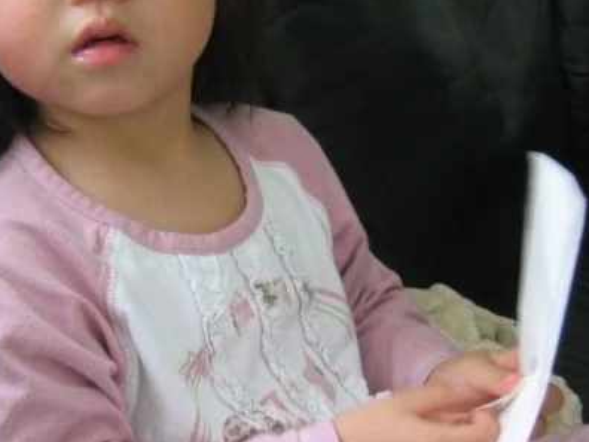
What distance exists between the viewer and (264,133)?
1039mm

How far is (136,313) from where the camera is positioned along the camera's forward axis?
0.82m

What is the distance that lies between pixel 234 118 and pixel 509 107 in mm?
472

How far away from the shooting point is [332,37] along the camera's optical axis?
3.96ft

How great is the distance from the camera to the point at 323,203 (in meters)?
1.04

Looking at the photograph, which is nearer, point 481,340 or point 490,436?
point 490,436

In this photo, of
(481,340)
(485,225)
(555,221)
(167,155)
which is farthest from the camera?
(485,225)

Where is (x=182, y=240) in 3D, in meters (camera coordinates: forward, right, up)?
(0.87, -0.08, -0.01)

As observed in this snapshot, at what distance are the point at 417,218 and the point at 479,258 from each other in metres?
0.12

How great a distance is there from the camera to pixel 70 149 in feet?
2.92

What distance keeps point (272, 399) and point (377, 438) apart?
0.11m

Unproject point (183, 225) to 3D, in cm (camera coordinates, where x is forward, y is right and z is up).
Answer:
(90, -8, 0)

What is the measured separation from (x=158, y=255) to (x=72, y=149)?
110mm

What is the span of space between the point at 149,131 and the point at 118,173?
0.16 feet

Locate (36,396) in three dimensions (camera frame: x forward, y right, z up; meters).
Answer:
(0.75, -0.16, -0.11)

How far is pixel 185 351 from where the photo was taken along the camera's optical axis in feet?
2.77

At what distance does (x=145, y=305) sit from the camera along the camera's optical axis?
83 centimetres

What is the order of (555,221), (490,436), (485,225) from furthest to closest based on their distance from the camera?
(485,225), (490,436), (555,221)

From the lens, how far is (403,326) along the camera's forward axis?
1019 millimetres

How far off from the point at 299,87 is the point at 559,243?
0.59 m

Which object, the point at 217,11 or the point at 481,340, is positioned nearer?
the point at 217,11

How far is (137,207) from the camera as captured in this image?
89 centimetres

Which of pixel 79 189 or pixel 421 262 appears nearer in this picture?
pixel 79 189
